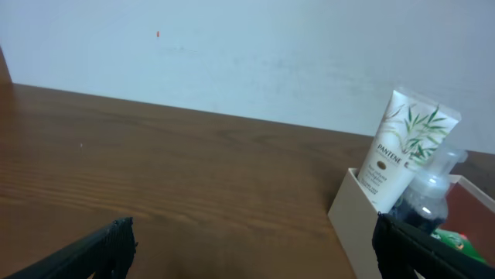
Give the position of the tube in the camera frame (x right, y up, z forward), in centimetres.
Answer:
[17.6, 1.9, 25.6]
